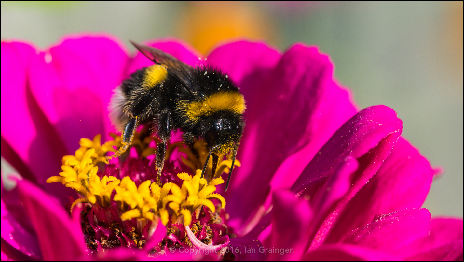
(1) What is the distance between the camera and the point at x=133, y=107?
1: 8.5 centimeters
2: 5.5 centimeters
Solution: 1
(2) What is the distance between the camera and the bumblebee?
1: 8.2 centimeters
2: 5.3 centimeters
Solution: 1
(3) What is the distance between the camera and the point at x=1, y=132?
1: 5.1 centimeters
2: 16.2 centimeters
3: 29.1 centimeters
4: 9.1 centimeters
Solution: 4
